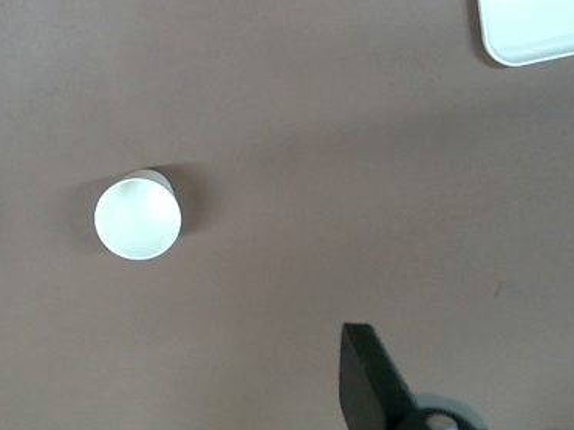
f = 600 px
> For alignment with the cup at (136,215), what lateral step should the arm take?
Probably 47 millimetres to the left.
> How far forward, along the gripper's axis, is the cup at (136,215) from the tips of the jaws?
365 millimetres.
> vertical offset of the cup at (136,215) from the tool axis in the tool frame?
Move 47 millimetres down.
